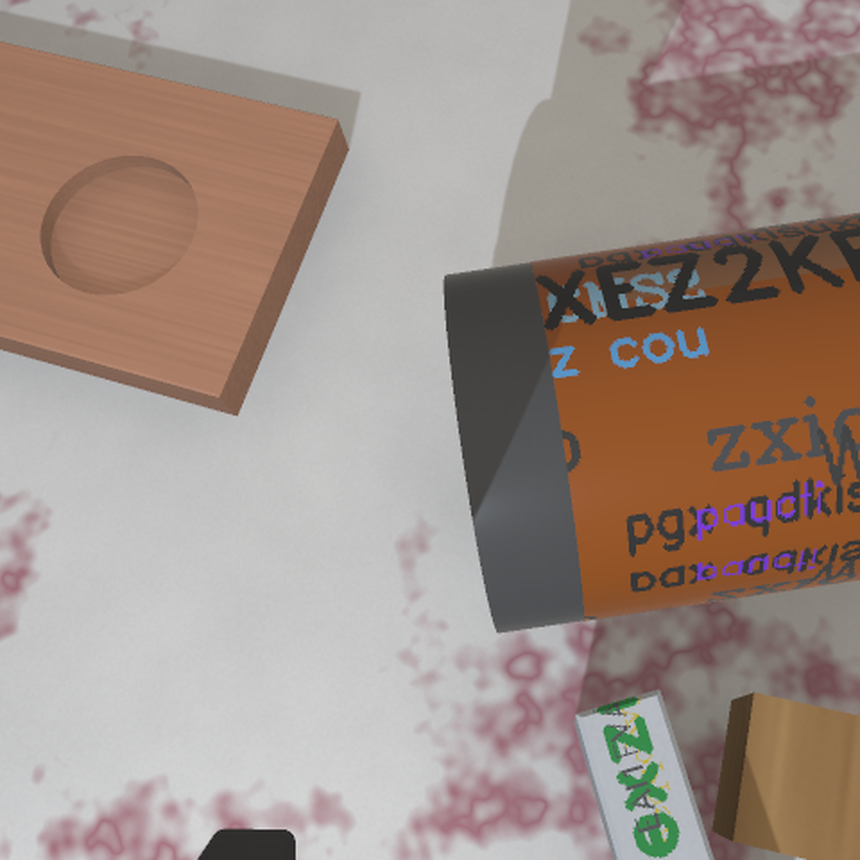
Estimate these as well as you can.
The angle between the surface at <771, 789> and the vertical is 90°.
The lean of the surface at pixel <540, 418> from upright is 78°.
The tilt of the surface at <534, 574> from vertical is 34°.
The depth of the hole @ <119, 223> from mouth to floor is 0.2 inches.
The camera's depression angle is 69°.
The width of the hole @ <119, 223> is 1.4 inches.
